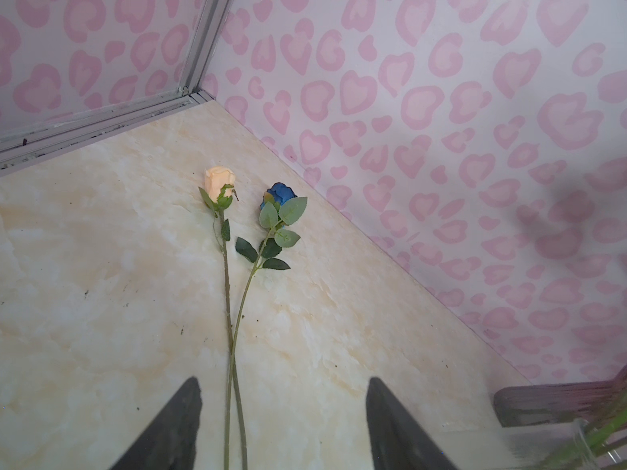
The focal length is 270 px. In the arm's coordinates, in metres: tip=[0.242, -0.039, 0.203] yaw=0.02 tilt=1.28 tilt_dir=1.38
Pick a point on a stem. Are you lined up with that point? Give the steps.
Stem: at (244, 448)
Going straight down, the gripper lands at: (140, 459)
Gap right in the image ≈ 0.090 m
Gap up in the image ≈ 0.012 m
Image right, in the arm's axes = (cos(yaw), sin(yaw)) = (cos(0.02), sin(0.02)) = (1.000, 0.020)
Image up, in the arm's axes = (-sin(yaw), cos(yaw)) = (-0.020, 1.000)
Move = gap right * image right + gap up * image up = 0.090 * (1.000, 0.020) + 0.012 * (-0.020, 1.000) = (0.090, 0.014) m
Goal = tip + move = (0.242, -0.039) + (0.090, 0.014) = (0.332, -0.025) m
Length of the move = sqrt(0.090^2 + 0.014^2) = 0.091 m
Lined up (within 0.02 m)? 0.091 >= 0.02, so no
